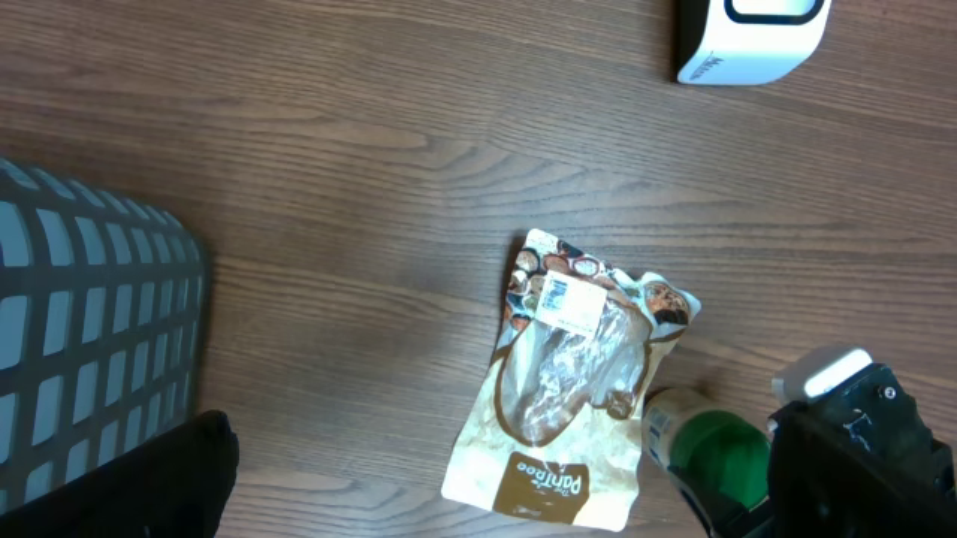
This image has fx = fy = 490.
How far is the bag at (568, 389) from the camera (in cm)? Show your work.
Real span: about 12.8 cm
Endpoints: (492, 364), (640, 413)
Span in pixels = sqrt((640 - 492)^2 + (413 - 364)^2) = 156 px
Depth = focal length * real span / span in pixels = 490 * 12.8 / 156 = 40.2 cm
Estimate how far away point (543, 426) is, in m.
0.374
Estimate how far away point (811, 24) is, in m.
0.341
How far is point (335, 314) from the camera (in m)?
0.387
